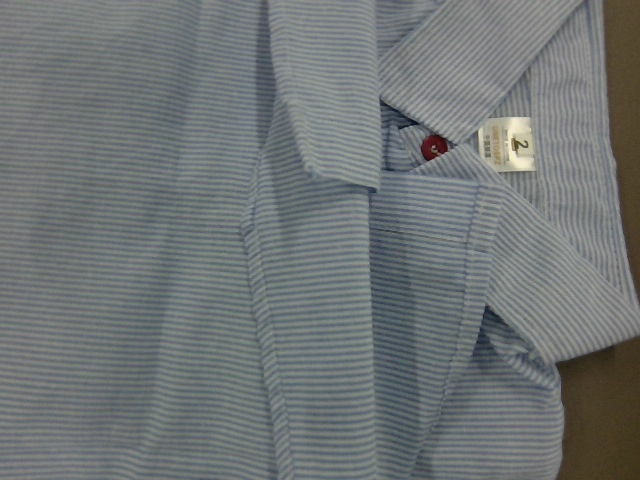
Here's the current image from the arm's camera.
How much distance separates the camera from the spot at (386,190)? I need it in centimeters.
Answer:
It's about 19.6 centimeters away.
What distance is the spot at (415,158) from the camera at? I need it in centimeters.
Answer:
19.8 centimeters, roughly.
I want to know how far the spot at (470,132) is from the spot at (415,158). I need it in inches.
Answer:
Estimated: 1.1 inches.
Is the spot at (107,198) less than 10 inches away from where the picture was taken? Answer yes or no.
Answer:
Yes
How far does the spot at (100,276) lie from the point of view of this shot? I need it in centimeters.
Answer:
19.2 centimeters or so.
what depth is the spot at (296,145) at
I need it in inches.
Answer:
That's 7.4 inches.
